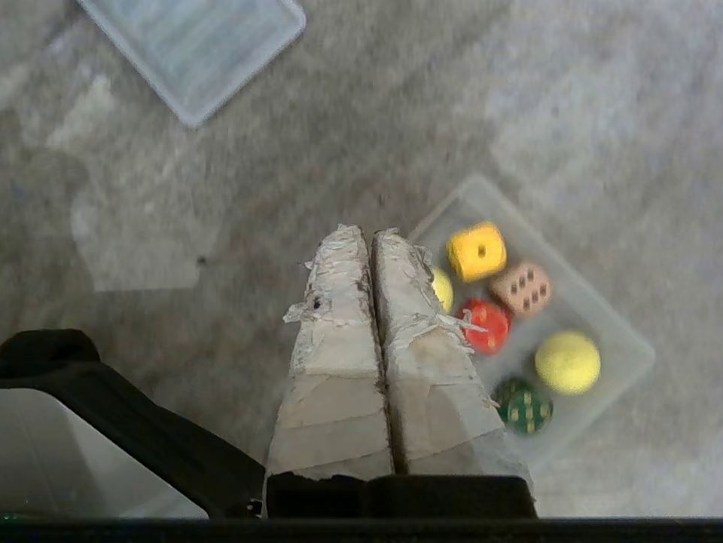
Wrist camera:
the spot at (x=306, y=203) distance from lens (cm) = 56
Euclidean the spot at (x=544, y=328)–the spot at (x=123, y=178) (cm) = 52
3D distance between the spot at (x=263, y=214) and the box at (x=621, y=354) (cm) = 41
